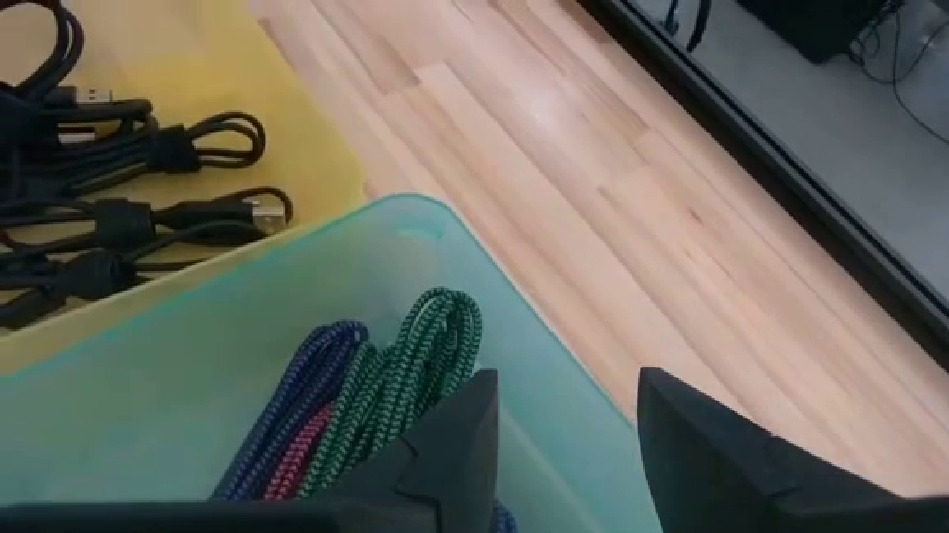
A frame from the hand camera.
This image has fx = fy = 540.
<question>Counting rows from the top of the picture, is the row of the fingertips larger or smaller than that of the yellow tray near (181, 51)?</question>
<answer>The row number is larger for the fingertips.</answer>
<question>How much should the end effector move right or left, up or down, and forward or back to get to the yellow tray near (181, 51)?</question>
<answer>7.4 in to the left, 3.1 in up and 8.0 in forward, gripper frame.</answer>
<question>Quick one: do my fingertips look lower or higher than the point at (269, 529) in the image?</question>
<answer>The fingertips are higher in the image.</answer>
